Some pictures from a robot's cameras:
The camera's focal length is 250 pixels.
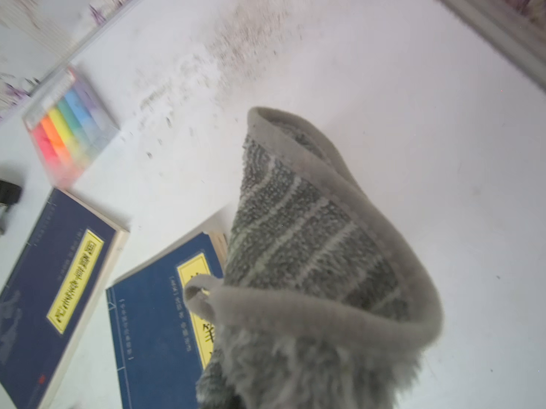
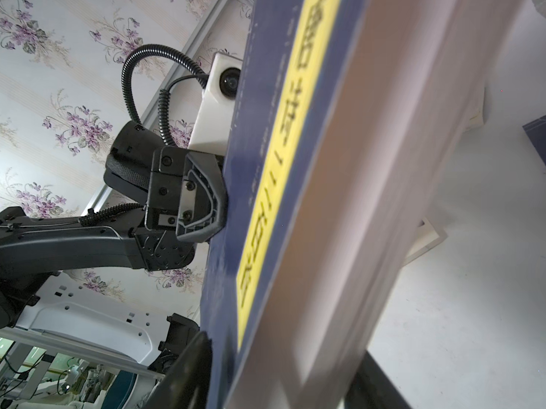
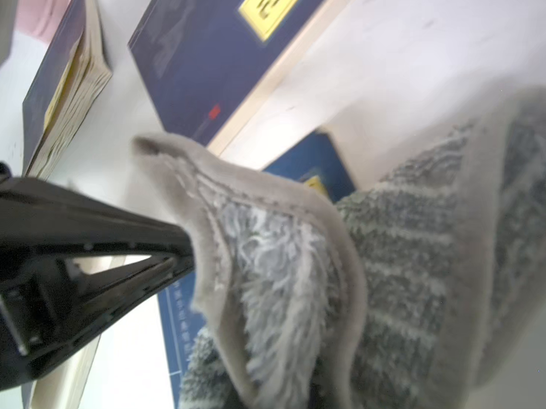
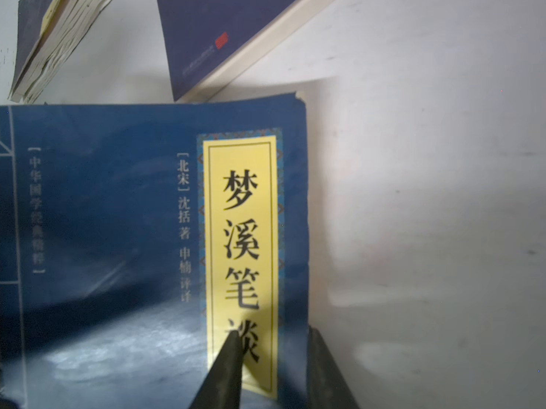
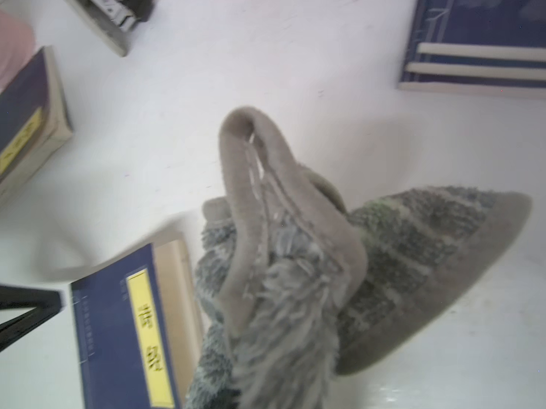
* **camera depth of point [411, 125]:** 16.3 centimeters.
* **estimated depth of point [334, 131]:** 17.6 centimeters.
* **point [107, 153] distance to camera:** 23.7 centimeters.
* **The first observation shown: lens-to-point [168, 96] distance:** 27.7 centimeters.
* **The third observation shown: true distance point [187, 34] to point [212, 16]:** 1.9 centimeters.
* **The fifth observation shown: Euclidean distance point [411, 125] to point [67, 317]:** 32.8 centimeters.
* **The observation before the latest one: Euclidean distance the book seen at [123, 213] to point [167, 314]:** 4.6 centimeters.
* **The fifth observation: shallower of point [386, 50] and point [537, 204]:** Point [537, 204].
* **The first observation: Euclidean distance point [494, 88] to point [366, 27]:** 11.6 centimeters.
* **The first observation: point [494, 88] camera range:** 19.4 centimeters.
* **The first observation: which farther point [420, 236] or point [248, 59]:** Point [248, 59].
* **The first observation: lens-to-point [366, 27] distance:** 23.3 centimeters.
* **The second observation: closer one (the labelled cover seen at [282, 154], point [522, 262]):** The labelled cover seen at [282, 154].
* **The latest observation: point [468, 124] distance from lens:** 15.4 centimeters.
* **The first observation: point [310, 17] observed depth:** 25.1 centimeters.
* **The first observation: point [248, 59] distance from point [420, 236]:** 22.4 centimeters.
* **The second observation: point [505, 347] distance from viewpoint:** 19.8 centimeters.
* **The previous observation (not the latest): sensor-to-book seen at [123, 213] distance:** 10.8 centimeters.
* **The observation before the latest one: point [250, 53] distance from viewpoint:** 10.5 centimeters.
